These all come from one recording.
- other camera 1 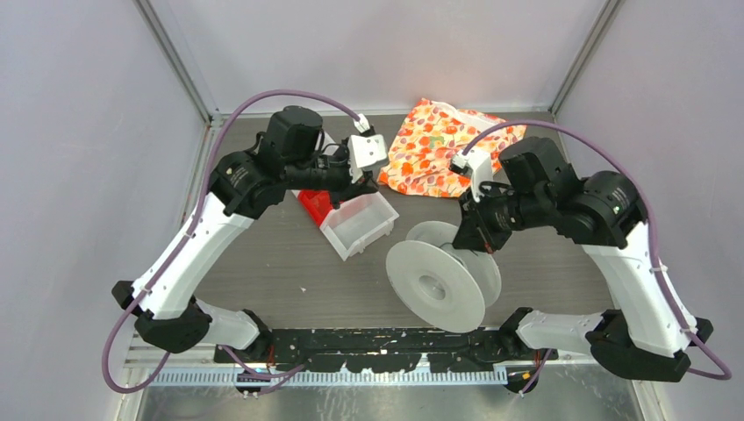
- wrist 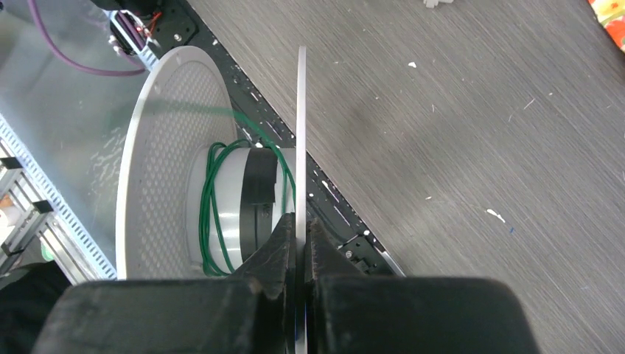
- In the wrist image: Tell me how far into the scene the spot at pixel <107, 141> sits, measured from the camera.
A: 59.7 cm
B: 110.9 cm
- A
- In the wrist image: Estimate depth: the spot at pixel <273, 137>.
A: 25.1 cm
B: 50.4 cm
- B
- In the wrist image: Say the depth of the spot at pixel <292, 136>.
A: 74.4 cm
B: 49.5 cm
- B
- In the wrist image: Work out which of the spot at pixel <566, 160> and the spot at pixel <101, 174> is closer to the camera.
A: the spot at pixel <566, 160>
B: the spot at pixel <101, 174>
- A
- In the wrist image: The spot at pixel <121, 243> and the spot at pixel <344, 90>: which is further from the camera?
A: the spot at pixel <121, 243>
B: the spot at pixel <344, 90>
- B
